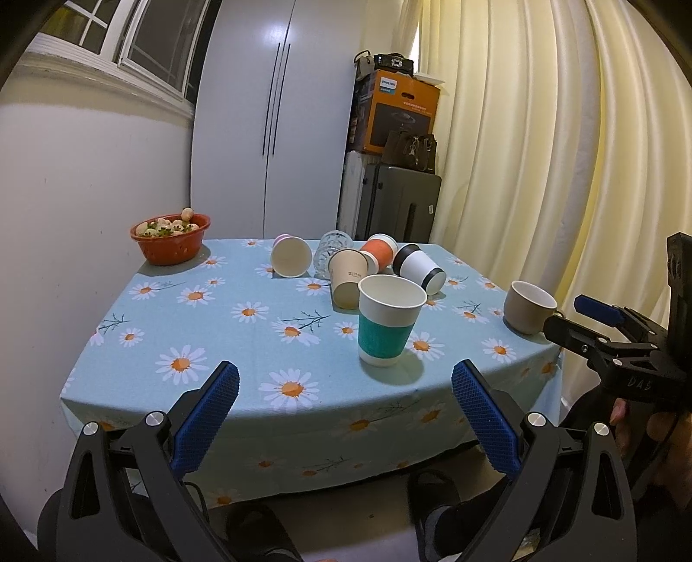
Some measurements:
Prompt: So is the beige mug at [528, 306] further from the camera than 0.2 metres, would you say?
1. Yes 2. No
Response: 1. Yes

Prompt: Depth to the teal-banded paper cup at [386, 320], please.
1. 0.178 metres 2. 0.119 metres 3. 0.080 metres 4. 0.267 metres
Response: 4. 0.267 metres

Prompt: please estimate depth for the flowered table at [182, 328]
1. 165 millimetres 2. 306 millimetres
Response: 2. 306 millimetres

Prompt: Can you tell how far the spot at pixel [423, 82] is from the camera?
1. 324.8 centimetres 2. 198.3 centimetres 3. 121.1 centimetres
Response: 3. 121.1 centimetres

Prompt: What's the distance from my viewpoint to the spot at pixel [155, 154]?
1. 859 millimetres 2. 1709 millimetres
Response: 1. 859 millimetres

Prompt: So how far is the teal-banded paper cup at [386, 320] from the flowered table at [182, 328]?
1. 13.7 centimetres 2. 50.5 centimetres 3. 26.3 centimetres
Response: 3. 26.3 centimetres

